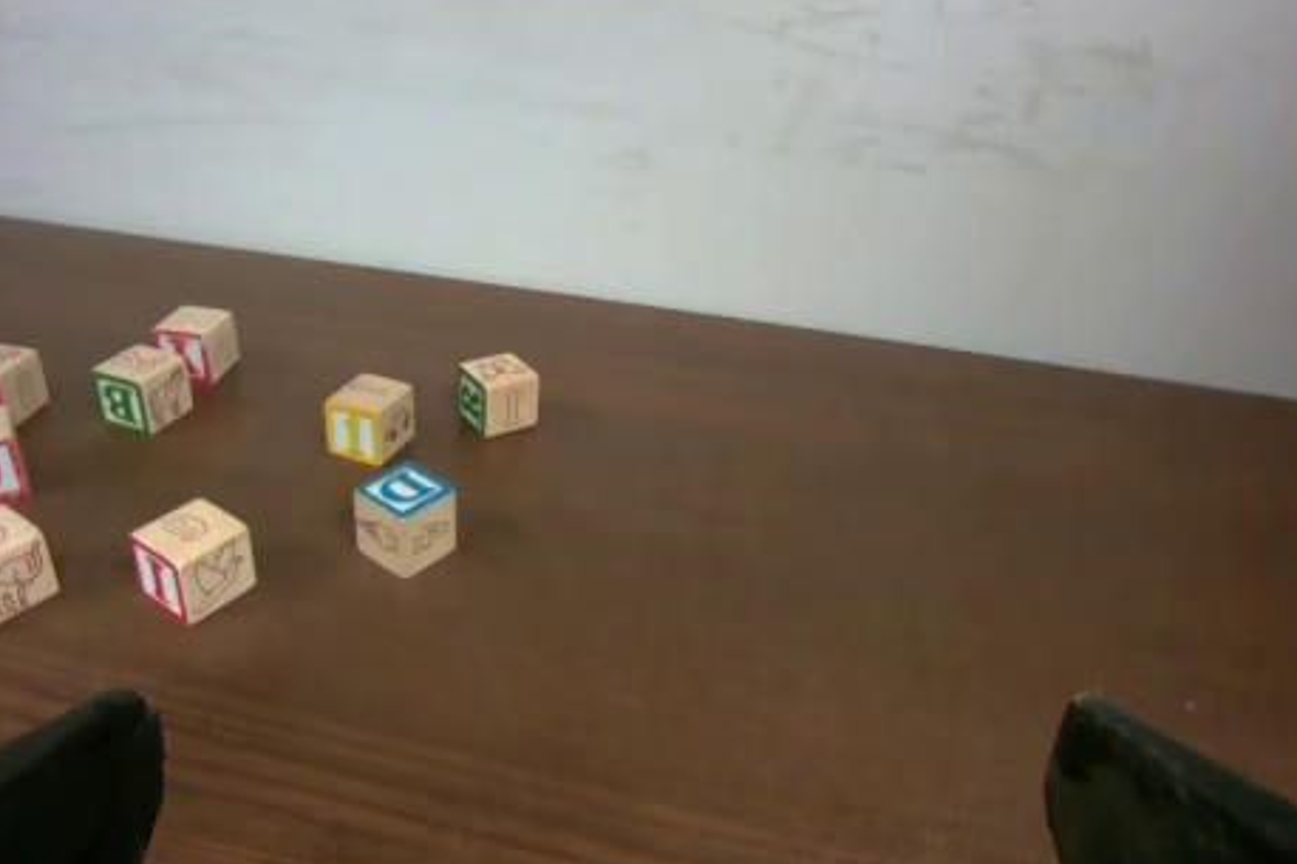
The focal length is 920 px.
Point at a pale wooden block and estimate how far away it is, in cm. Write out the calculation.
Pixel: (191, 548)
Opposite edges: (143, 587), (246, 535)
Size in pixels = √((246 - 143)² + (587 - 535)²) = 115 px
Physical size ≈ 4.3 cm
Depth = focal length · physical size / size in pixels = 920 · 4.3 / 115 = 34.4 cm
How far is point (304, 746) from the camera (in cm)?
29.6
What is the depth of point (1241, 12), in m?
0.499
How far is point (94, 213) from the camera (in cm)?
68.2
